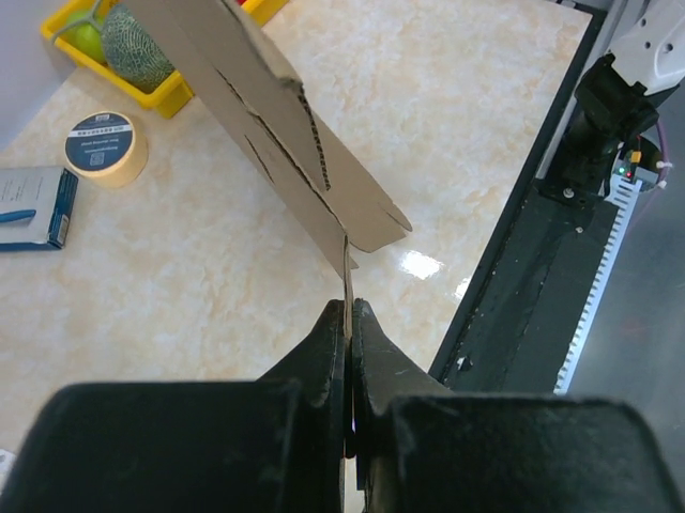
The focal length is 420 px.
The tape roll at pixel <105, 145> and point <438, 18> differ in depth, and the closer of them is the tape roll at pixel <105, 145>.
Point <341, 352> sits 9.8 cm from the camera.
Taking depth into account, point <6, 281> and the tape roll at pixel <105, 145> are 22.6 cm apart.
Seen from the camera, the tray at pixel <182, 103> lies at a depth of 62.8 cm.
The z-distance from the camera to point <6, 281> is 55.9 cm.
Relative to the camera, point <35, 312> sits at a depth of 54.3 cm.
